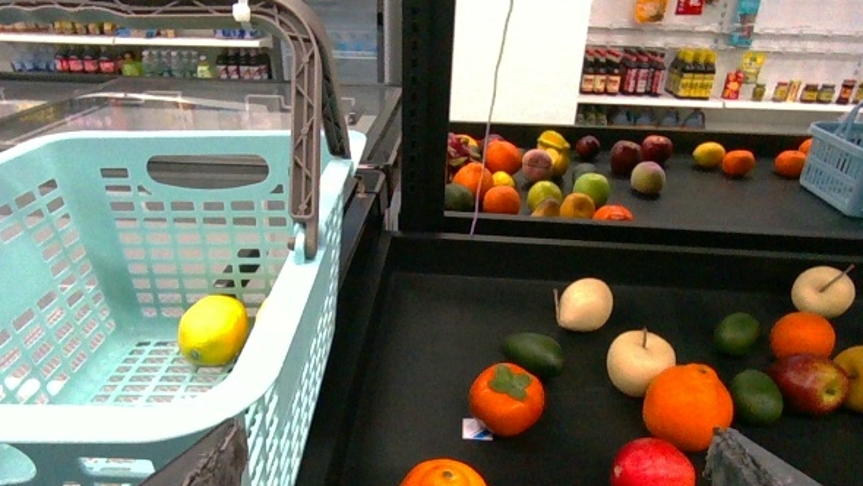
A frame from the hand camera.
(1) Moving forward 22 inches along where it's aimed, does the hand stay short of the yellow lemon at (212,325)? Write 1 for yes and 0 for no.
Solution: 0
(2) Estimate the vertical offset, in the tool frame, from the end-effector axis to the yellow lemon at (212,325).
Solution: Shift 7.2 inches down.
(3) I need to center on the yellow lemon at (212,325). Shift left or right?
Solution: Hmm, left.
